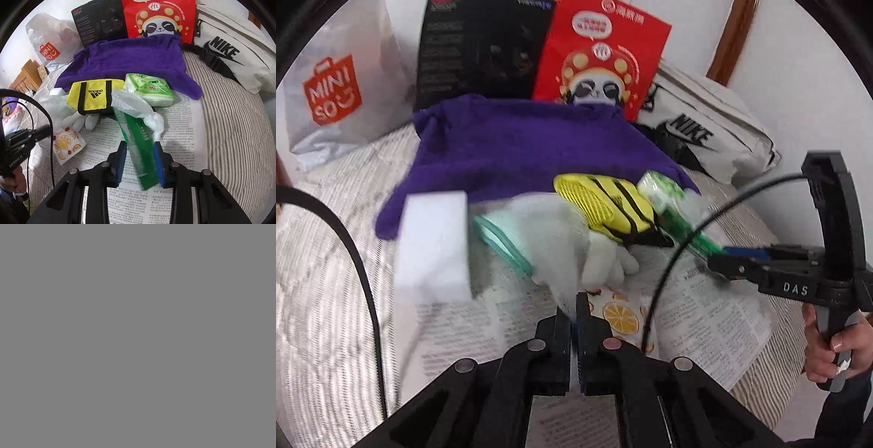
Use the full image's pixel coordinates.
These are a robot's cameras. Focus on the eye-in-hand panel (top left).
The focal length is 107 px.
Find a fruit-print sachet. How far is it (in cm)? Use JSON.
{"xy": [65, 144], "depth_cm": 14.1}
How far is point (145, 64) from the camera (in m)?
0.241
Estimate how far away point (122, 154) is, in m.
0.093
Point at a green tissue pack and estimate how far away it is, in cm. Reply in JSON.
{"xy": [151, 87], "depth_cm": 15.6}
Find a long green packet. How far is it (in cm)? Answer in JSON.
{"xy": [139, 143], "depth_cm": 12.0}
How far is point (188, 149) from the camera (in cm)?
13.2
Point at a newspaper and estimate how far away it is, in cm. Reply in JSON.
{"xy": [179, 124], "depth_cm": 15.5}
